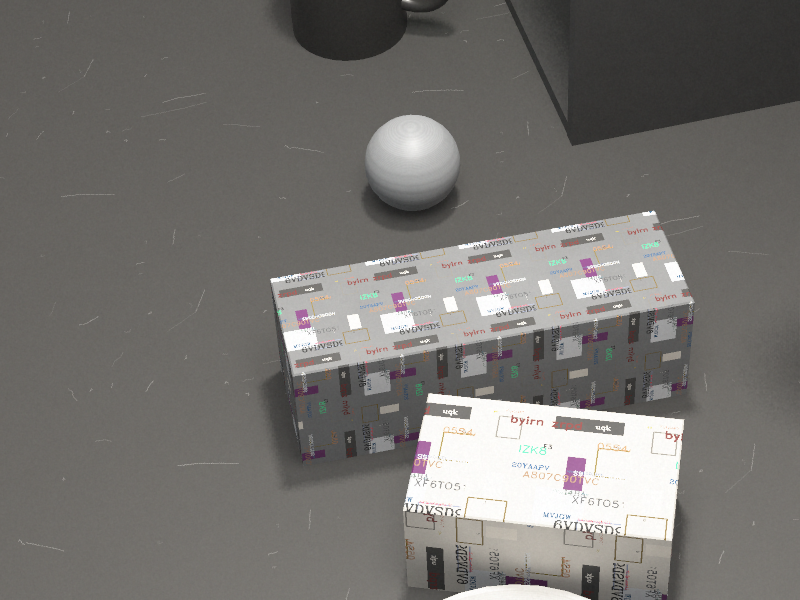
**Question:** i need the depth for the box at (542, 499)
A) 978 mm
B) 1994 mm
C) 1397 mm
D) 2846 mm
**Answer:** A

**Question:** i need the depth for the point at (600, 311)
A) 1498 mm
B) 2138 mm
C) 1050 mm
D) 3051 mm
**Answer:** C

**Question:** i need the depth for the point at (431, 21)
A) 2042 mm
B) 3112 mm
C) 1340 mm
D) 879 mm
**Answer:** C

